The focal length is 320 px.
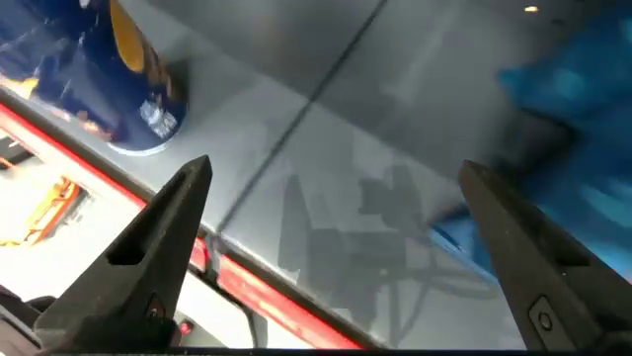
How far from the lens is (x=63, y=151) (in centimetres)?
23.9

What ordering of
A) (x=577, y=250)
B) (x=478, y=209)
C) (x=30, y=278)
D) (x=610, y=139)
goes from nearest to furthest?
(x=577, y=250)
(x=478, y=209)
(x=610, y=139)
(x=30, y=278)

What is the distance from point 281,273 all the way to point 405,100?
166 mm

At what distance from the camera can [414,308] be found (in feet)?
0.71

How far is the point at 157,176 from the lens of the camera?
236mm

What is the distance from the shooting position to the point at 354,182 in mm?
242

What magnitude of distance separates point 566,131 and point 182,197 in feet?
0.97

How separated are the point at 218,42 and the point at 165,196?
0.729 feet

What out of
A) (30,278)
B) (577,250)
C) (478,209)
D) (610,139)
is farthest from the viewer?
(30,278)

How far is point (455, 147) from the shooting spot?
254mm

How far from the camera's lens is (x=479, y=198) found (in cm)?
10.7

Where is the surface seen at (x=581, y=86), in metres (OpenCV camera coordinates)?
(0.176, -0.061, 0.216)

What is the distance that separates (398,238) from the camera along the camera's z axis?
23.0 cm

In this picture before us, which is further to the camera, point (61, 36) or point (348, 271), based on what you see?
point (348, 271)

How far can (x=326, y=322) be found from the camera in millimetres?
213

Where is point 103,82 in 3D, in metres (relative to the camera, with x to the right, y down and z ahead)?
(-0.112, -0.050, 0.168)

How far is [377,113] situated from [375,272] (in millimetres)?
123

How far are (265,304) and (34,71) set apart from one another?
188mm

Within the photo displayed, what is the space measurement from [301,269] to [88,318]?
168mm

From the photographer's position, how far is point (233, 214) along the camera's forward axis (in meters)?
0.23

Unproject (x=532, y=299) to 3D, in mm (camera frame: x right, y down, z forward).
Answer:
(54, 30, 81)

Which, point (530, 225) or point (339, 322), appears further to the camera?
point (339, 322)

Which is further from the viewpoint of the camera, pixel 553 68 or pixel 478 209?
pixel 553 68
